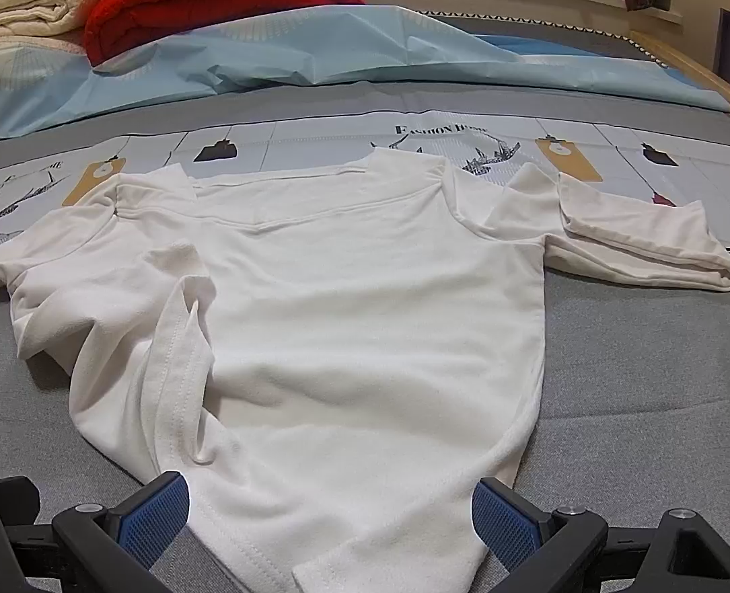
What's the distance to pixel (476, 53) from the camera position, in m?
Roughly 0.845 m.
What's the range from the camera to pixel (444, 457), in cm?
It's 28.5 cm away.
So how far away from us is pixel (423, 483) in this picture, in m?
Depth: 0.273 m.
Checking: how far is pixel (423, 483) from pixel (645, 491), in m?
The distance is about 0.143 m.
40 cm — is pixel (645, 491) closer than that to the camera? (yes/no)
Yes.
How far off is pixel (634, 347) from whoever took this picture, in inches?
Maybe 13.8 in.
